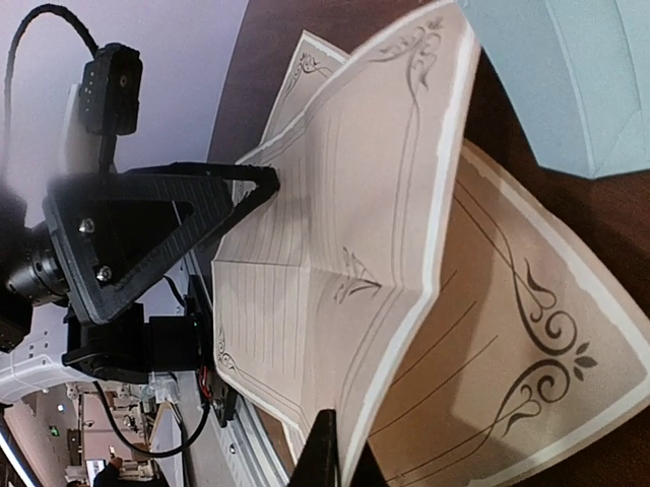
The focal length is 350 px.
The distance from the camera to point (x=578, y=101) comes out to 6.8 cm.
The distance from the camera to point (x=112, y=96) comes out to 15.5 cm.
The distance from the camera to point (x=153, y=127) comes out to 40.7 cm.
The distance from the camera to point (x=548, y=118) comes out to 7.2 cm.
The distance from the camera to point (x=313, y=464) comes out to 6.4 cm.
The distance from the camera to point (x=535, y=431) comes out to 7.4 cm.
Point (x=112, y=96) and point (x=153, y=127) are 28.6 cm apart.
Looking through the camera, point (x=207, y=338) is about 33.2 cm away.
